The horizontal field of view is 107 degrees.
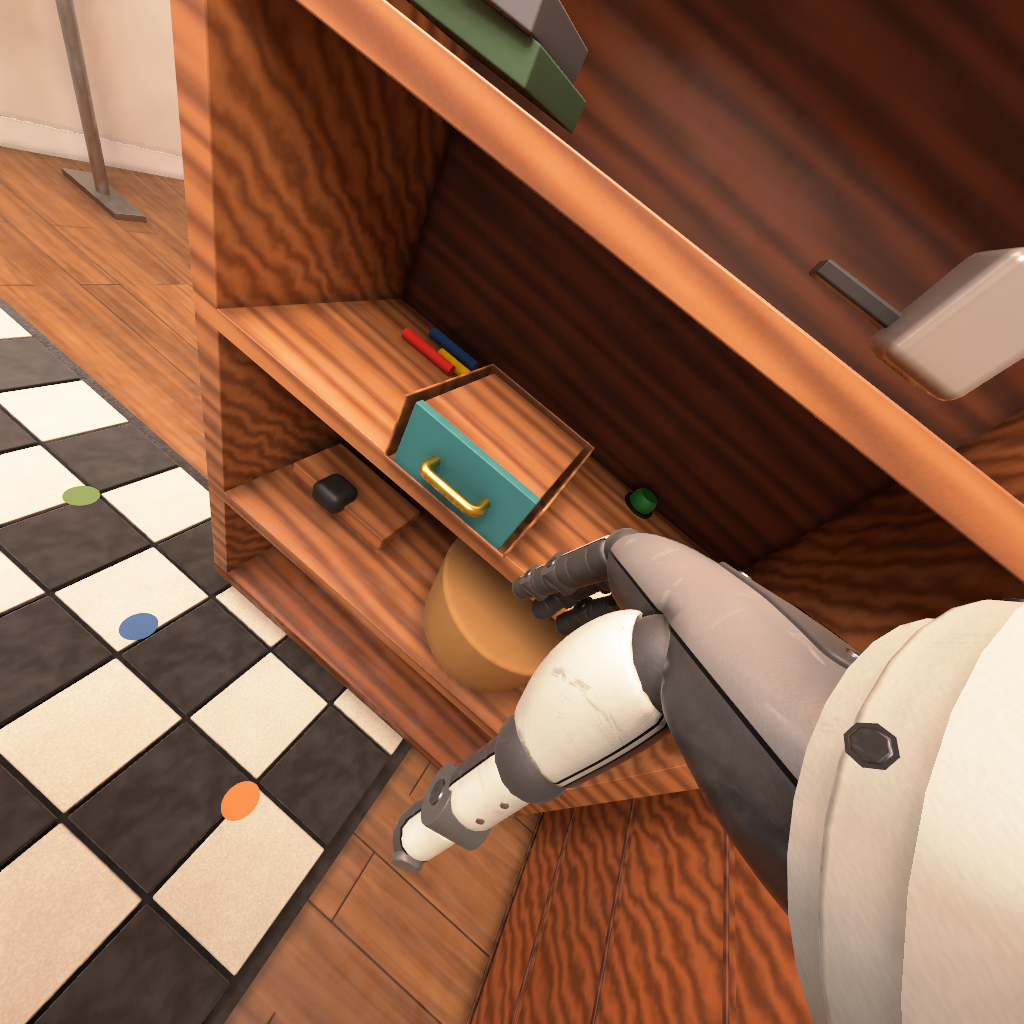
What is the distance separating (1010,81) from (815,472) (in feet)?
1.532

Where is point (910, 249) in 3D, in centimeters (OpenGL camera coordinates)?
(52.0, 34.3, -48.7)

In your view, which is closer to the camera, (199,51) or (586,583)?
(586,583)

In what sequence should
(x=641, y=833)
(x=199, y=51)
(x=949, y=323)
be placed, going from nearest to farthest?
(x=949, y=323), (x=199, y=51), (x=641, y=833)

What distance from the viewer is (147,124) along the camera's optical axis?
2.060 metres

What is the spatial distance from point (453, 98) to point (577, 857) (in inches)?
50.54

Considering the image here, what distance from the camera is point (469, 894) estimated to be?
3.082ft

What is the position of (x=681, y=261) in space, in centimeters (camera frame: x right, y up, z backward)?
(12.9, 19.0, -28.4)

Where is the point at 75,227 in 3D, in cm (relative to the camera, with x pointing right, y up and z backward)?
(-194.0, 126.5, -165.9)

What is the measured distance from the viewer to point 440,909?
898mm

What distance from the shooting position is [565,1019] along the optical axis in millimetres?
633

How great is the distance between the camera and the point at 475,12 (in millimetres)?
335

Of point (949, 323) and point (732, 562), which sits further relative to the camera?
point (732, 562)

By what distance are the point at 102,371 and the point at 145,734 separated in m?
1.269

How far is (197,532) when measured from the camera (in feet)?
3.664

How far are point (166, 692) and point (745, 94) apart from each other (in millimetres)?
1528

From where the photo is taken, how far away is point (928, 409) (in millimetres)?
551

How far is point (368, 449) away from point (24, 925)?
0.994m

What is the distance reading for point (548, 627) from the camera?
2.524 ft

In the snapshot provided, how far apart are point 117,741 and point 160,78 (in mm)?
3211

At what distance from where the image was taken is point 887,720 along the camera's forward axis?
34mm

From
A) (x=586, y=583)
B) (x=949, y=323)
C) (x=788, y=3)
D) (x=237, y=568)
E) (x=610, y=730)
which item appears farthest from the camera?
(x=237, y=568)

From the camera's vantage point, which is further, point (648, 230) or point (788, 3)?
point (788, 3)
